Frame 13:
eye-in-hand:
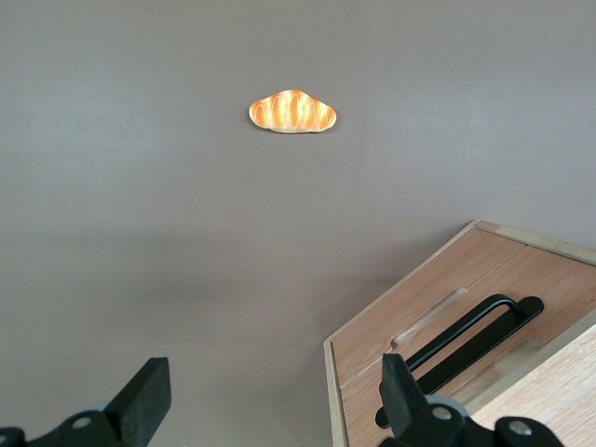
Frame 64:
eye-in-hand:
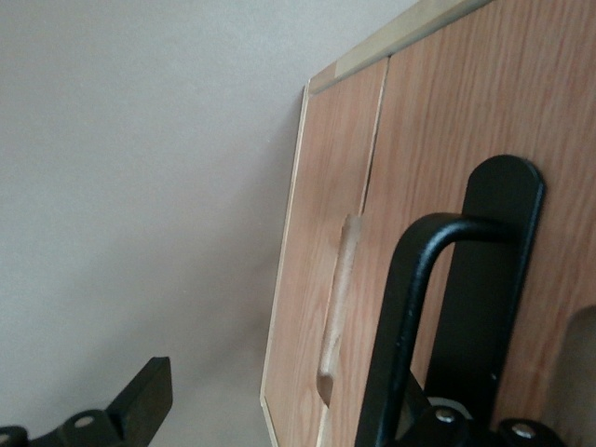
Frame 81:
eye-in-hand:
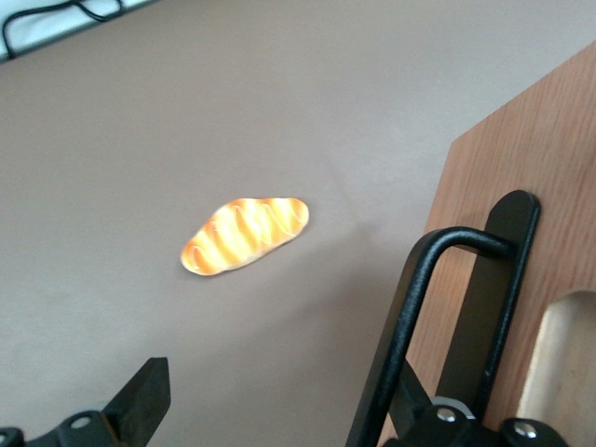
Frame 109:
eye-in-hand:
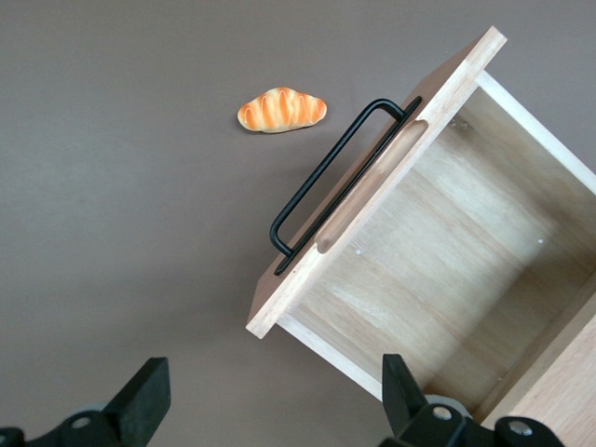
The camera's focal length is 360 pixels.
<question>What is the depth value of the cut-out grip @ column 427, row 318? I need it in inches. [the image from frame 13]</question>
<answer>Approximately 18 inches</answer>
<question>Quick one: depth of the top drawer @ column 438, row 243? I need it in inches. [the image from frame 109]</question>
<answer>Approximately 15 inches</answer>
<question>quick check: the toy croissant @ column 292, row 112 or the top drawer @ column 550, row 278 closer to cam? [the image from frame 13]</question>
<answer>The top drawer</answer>
